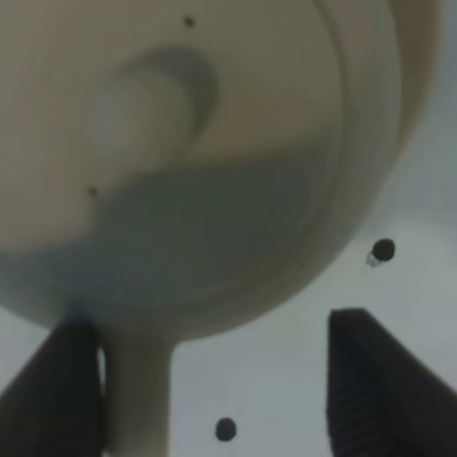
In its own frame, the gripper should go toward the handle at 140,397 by 0.009 m to the left and 0.005 m down.
